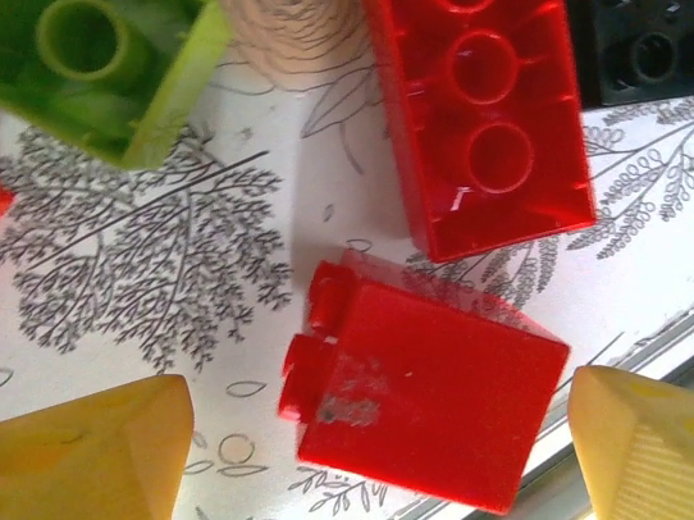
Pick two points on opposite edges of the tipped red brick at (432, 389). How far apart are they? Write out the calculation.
Actual size ≈ 4.6 cm
Edges: (290, 344), (541, 424)
Size in pixels = √((541 - 290)² + (424 - 344)²) = 263 px
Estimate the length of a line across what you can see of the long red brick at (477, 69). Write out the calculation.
Actual size ≈ 3.4 cm
Edges: (384, 86), (573, 53)
Size in pixels = √((573 - 384)² + (86 - 53)²) = 192 px
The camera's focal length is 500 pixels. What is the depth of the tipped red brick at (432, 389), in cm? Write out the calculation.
Depth = focal length × actual size / size in pixels = 500 × 4.6 / 263 = 8.7 cm
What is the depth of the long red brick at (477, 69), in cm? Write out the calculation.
Depth = focal length × actual size / size in pixels = 500 × 3.4 / 192 = 8.9 cm
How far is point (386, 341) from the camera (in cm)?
8.1
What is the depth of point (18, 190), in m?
0.099
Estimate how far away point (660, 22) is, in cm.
9.6
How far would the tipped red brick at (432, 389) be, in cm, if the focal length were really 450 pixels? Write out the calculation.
Depth = focal length × actual size / size in pixels = 450 × 4.6 / 263 = 7.9 cm
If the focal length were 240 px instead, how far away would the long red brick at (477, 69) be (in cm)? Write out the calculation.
Depth = focal length × actual size / size in pixels = 240 × 3.4 / 192 = 4.2 cm
